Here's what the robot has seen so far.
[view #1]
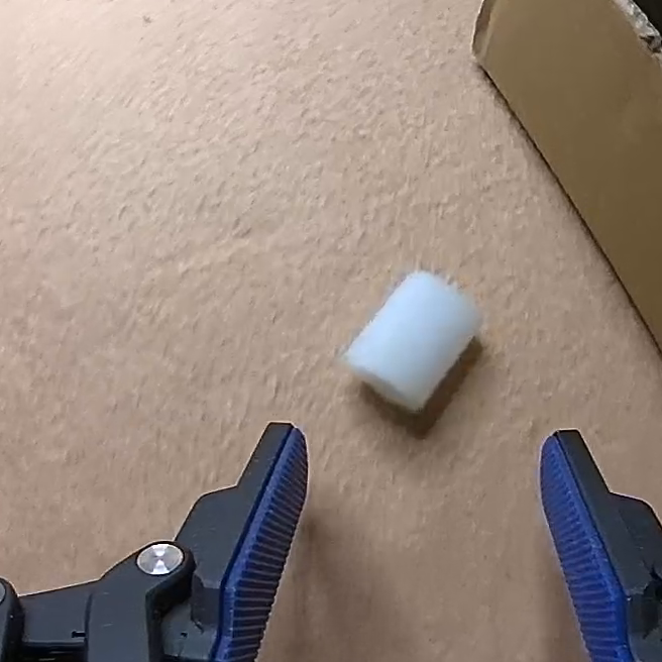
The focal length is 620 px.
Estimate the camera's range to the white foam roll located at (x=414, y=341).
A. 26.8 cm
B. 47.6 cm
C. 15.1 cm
C
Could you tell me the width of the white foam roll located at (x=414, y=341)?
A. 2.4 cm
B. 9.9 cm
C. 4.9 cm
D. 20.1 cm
A
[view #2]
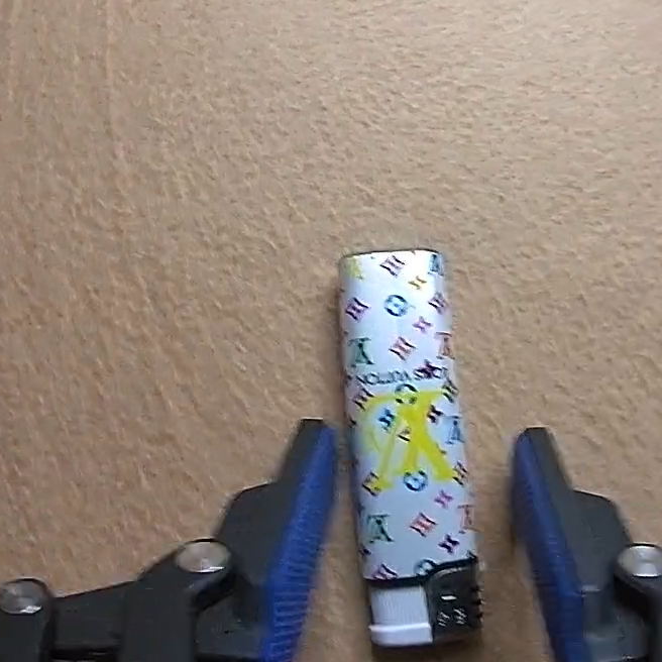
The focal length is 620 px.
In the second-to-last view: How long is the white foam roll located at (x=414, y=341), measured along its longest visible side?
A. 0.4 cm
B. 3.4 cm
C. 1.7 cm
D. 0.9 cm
B
